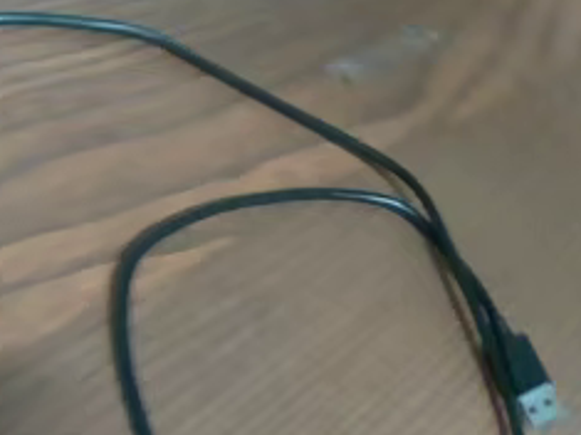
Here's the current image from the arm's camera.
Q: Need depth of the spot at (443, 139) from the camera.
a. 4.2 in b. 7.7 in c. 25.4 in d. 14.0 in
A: d.
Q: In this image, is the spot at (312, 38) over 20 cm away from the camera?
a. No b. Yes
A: b.
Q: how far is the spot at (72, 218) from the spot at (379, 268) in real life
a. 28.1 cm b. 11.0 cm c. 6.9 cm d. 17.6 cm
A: b.
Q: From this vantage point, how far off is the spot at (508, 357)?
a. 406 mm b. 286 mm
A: b.
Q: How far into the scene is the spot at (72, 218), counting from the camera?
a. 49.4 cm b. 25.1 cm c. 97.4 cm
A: b.
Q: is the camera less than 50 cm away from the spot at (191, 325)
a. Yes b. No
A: a.
